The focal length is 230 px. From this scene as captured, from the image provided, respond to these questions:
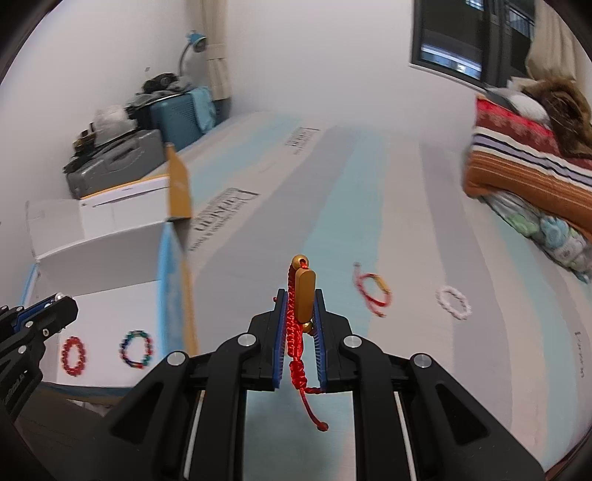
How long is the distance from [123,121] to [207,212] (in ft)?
2.157

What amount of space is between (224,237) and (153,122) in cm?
82.1

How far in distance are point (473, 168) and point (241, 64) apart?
1.240 m

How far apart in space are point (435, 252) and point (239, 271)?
41.9 cm

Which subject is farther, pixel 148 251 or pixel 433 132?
pixel 433 132

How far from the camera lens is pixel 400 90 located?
0.858 metres

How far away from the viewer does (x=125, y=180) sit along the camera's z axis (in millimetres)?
677

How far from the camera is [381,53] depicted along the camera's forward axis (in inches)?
30.27

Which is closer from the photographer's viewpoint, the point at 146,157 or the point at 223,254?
the point at 223,254

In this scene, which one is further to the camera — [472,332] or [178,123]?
[178,123]

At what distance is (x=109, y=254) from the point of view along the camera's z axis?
0.910 ft

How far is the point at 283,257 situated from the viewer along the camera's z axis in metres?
0.421

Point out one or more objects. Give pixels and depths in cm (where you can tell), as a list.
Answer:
- multicolor bead bracelet (136, 348)
- white bead bracelet (453, 302)
- red bead bracelet (74, 355)
- striped bed sheet (370, 207): 57.3 cm
- gold bar (304, 298): 10.7 cm

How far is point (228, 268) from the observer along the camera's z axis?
389 mm

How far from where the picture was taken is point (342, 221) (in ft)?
1.706

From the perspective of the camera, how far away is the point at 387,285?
1.245 feet

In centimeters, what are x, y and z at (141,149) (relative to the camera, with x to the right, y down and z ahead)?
(-66.8, -38.0, 71.7)

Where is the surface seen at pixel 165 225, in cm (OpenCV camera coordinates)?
(-19.5, -2.3, 28.5)
